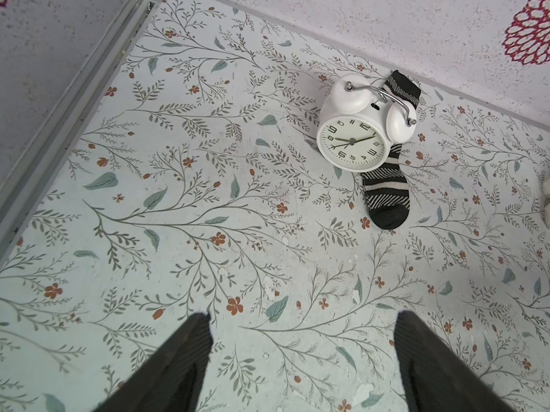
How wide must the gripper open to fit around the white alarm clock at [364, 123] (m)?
That'd be about 0.101 metres.

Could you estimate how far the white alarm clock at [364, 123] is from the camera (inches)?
Roughly 12.3 inches from the viewpoint.

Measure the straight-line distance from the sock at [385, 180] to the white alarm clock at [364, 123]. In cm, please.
That's roughly 12.8 centimetres.

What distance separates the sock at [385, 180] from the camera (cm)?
Roughly 40.8 centimetres from the viewpoint.

